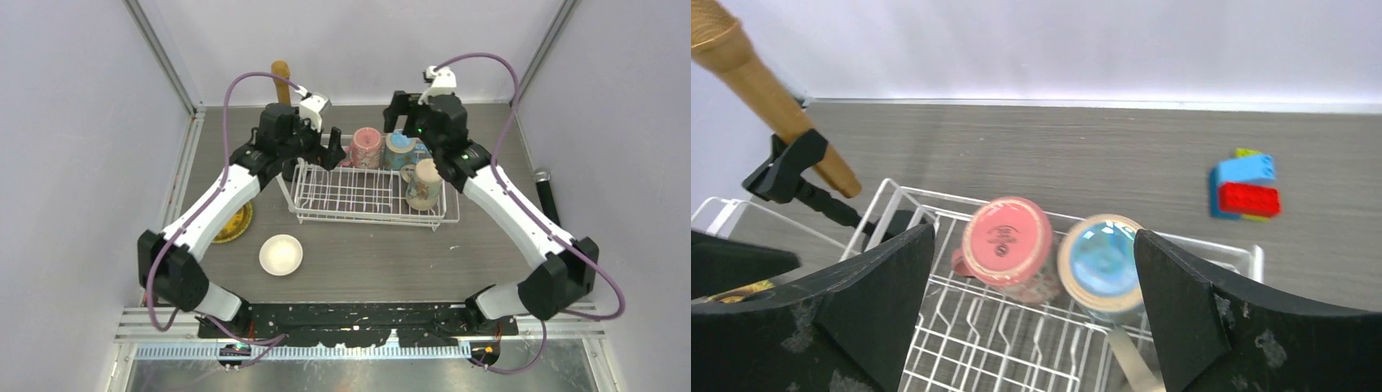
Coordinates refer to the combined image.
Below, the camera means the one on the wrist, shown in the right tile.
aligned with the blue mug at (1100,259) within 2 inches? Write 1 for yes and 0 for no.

0

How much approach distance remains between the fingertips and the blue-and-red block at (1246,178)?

7.8 inches

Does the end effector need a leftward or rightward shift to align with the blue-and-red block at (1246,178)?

right

